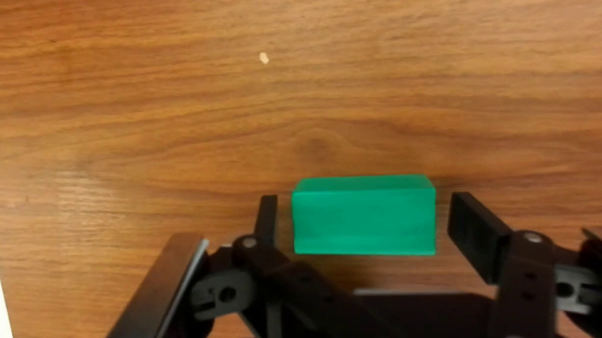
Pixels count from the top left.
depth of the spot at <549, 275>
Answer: Around 92 millimeters.
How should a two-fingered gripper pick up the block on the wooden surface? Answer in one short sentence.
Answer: Centre the fingers on its two short ends and close them gently before lifting.
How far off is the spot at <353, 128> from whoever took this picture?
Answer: Around 179 millimeters.
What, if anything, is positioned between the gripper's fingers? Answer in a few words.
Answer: A green rectangular block
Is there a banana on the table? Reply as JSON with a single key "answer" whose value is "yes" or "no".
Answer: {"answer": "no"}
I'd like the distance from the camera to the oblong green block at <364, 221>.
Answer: Around 155 millimeters.
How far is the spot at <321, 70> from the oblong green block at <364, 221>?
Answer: Around 76 millimeters.
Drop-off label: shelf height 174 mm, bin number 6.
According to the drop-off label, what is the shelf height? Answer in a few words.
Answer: 174 mm
